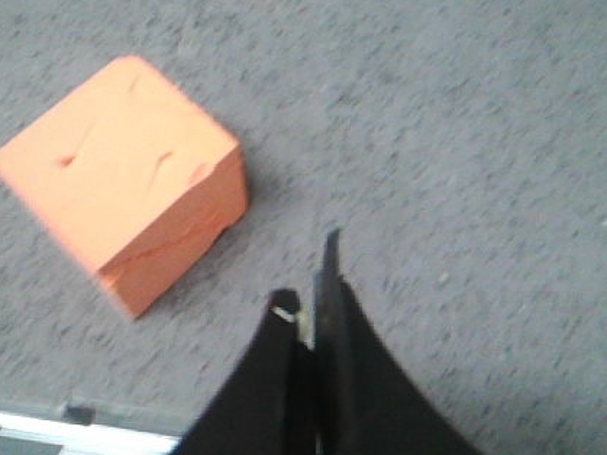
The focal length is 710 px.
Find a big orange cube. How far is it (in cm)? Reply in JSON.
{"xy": [125, 170], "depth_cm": 24.3}
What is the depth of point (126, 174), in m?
0.243
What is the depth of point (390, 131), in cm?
32.0
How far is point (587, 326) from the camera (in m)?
0.278
